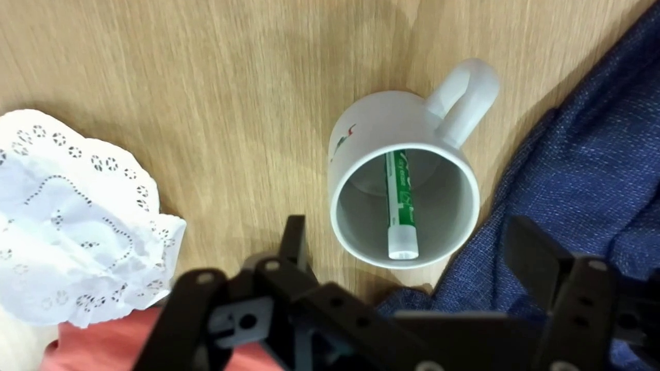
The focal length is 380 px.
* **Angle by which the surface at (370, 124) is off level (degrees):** 88
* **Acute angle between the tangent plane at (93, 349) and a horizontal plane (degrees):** 19
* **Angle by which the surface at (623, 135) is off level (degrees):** 27
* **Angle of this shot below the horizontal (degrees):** 63
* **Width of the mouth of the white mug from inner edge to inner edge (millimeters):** 79
